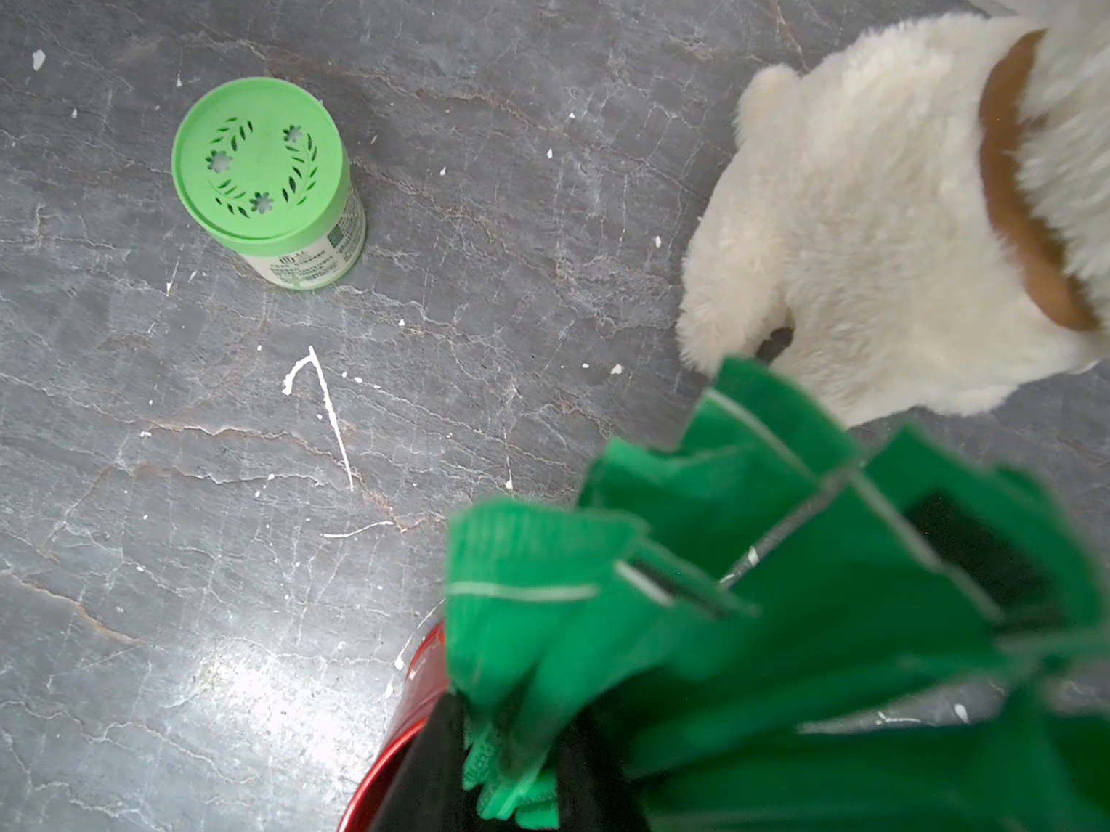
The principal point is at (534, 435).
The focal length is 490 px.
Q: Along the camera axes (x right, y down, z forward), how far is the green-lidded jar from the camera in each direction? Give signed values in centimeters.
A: (-10.2, -9.5, 19.7)
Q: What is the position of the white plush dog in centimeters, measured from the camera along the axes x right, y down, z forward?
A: (11.6, -6.3, 16.9)
